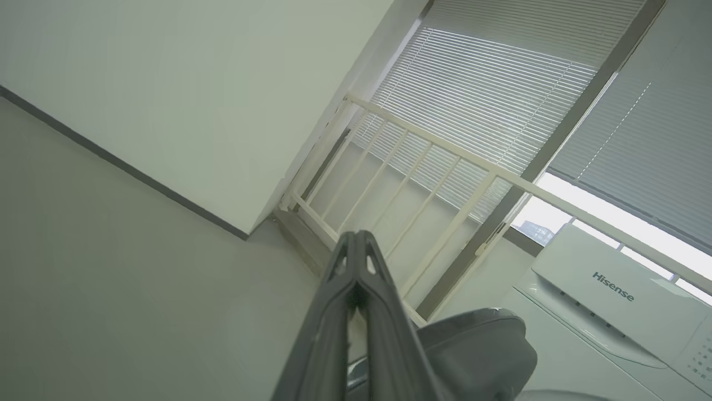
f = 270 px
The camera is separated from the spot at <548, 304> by 16.6 inches.
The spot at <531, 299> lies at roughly 17.1 inches from the camera.
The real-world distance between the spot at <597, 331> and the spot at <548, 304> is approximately 2.7 inches.
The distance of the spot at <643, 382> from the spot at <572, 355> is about 3.4 inches.
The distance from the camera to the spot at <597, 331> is 15.1 inches.
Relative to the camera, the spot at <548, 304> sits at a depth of 16.6 inches.
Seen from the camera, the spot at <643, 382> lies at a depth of 13.5 inches.
